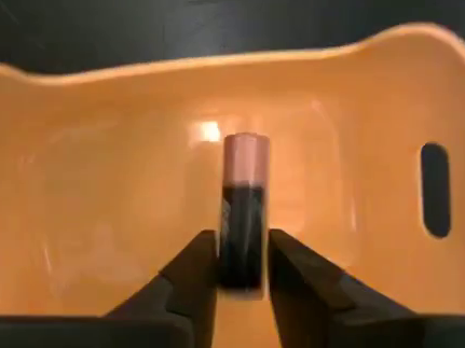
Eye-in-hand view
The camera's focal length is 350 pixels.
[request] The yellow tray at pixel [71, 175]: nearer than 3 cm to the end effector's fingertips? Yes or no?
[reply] no
